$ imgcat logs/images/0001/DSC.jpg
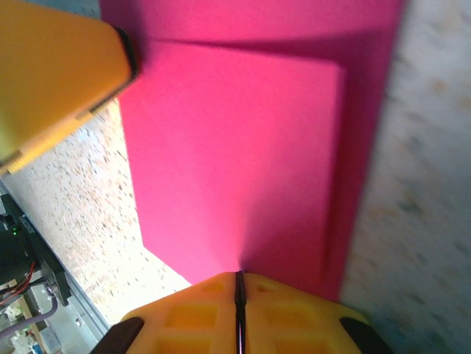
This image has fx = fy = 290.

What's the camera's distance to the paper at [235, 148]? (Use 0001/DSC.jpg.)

It's 7.2 centimetres away.

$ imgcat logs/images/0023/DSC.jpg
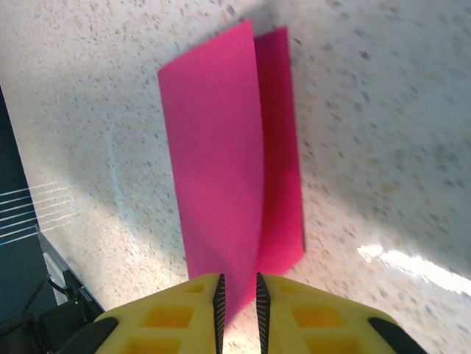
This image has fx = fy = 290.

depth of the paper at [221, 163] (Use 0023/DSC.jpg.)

Roughly 15.3 centimetres.

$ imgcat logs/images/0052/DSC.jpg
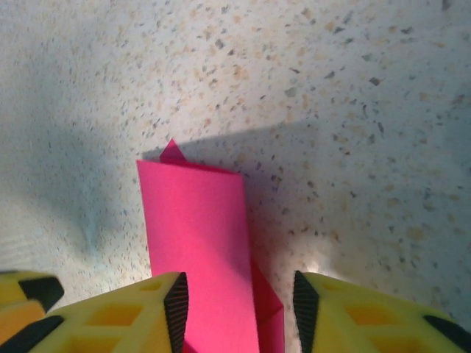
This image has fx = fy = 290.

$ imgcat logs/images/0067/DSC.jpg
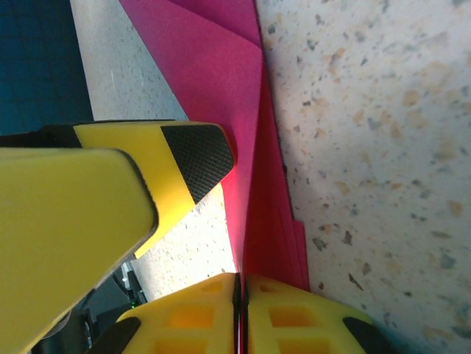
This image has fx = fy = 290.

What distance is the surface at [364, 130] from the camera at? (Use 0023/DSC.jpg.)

The surface at [364, 130] sits about 10.0 centimetres away.

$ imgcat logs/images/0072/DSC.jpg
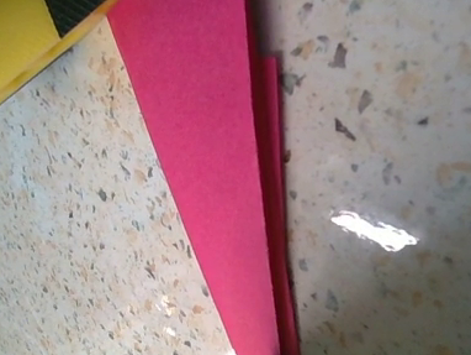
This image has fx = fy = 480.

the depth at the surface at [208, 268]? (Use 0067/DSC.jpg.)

The camera is 15.1 centimetres from the surface at [208, 268].

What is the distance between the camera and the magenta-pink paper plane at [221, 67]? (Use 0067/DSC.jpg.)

Close to 8.7 centimetres.

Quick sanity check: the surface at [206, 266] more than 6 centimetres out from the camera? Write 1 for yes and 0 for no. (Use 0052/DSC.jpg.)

1

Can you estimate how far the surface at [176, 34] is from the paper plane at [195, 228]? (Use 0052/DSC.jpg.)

That's roughly 9.1 centimetres.

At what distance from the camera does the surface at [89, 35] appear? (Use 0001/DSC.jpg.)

That's 7.0 centimetres.

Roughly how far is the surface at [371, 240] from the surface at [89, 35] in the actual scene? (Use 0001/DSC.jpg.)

Approximately 8.0 centimetres.

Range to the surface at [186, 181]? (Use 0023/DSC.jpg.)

Somewhere near 18.3 centimetres.

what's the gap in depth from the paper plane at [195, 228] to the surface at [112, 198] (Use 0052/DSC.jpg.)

The surface at [112, 198] is farther by 6.8 centimetres.

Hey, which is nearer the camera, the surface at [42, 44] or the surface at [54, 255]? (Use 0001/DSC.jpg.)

Looks like the surface at [42, 44].

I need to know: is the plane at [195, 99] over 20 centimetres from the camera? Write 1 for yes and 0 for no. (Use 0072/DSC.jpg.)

0

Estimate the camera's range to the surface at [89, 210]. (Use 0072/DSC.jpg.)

I'd say 13.6 centimetres.

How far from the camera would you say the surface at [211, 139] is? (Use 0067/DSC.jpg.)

I'd say 9.4 centimetres.

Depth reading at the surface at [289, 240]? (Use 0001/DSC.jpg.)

That's 7.0 centimetres.

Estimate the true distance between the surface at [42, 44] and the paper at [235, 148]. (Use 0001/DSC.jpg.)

Around 4.9 centimetres.

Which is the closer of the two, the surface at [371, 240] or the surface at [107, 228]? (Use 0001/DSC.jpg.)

The surface at [371, 240] is closer.

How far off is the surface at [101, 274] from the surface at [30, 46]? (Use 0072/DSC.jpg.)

It's about 7.0 centimetres.

